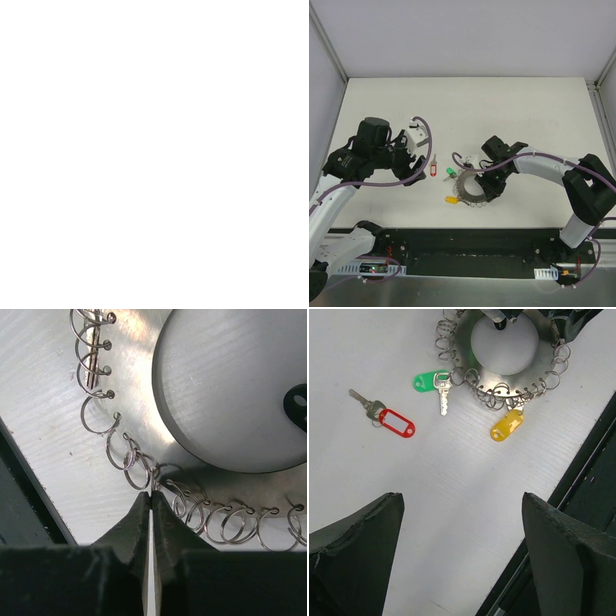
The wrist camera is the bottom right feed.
With respect to the fingers, the red key at [394, 423] is located on the left.
Relative to the camera, the red key at [394, 423] sits at a depth of 35.0 cm.
